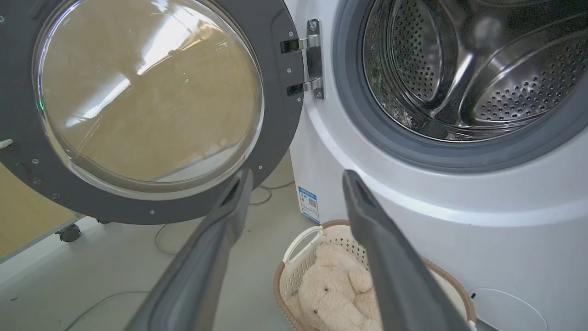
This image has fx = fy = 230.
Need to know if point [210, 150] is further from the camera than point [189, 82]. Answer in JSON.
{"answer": true}
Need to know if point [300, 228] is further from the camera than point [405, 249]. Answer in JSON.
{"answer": true}
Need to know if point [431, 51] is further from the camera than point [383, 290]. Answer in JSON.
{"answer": true}
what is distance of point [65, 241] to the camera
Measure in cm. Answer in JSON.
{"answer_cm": 75.4}
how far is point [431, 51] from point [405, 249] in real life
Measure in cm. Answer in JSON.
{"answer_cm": 71.1}
